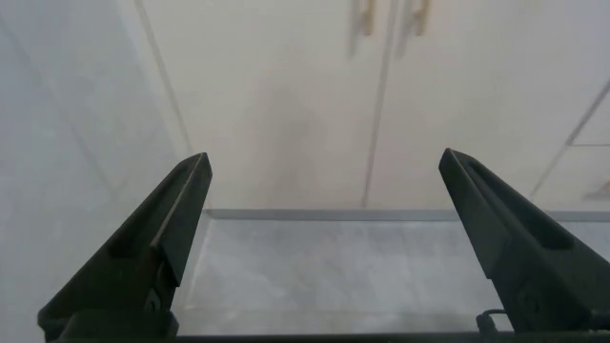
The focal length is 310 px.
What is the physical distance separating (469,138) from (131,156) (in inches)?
25.06

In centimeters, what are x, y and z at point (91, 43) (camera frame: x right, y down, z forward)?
(-29.7, -18.1, 44.1)

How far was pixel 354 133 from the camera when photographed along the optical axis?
2.077 feet

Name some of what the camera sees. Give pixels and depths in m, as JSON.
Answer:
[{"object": "cabinet doors", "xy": [285, 105], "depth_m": 0.590}, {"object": "floor", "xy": [333, 267], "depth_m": 0.799}]

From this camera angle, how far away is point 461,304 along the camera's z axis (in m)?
0.724

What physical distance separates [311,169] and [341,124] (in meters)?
0.132

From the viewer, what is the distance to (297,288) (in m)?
0.761

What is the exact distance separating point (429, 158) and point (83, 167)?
24.44 inches

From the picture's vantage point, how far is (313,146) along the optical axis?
65.5cm

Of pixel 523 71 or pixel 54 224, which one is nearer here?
pixel 54 224

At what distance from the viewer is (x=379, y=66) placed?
0.536 metres

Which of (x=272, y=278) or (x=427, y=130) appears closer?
(x=427, y=130)

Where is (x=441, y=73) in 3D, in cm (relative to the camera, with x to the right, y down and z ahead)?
(24.0, -17.2, 54.5)

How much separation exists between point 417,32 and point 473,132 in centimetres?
26.4

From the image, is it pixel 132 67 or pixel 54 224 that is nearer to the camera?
pixel 54 224

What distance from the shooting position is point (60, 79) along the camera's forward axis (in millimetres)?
396

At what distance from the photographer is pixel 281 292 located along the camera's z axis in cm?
75.6

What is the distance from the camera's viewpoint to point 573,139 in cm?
64.0
